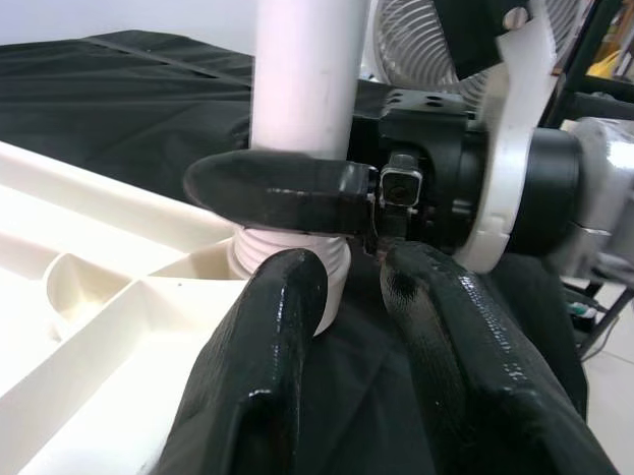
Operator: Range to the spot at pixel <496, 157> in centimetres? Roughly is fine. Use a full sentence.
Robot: Looking through the camera, the spot at pixel <496, 157> is about 12 centimetres away.
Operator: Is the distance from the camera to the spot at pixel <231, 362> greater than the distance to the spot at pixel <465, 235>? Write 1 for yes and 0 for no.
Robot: 0
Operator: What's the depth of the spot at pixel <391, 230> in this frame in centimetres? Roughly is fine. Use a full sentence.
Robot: From where the picture was taken, the spot at pixel <391, 230> is about 13 centimetres away.
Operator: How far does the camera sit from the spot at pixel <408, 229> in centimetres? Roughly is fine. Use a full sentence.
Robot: The spot at pixel <408, 229> is at a depth of 13 centimetres.
